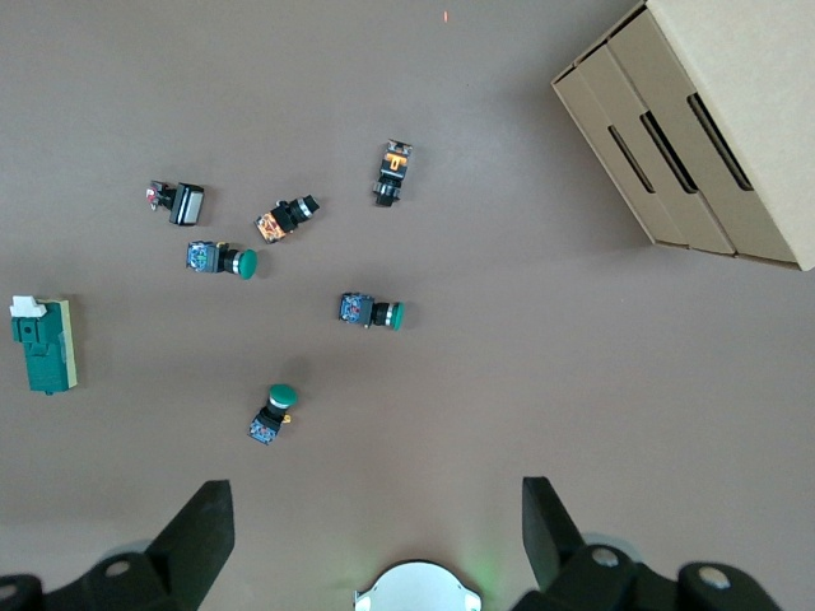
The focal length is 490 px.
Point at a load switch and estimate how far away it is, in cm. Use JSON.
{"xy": [45, 343], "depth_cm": 61.9}
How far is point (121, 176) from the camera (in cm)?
61.3
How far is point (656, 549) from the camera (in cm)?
72.5
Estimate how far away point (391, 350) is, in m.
0.661
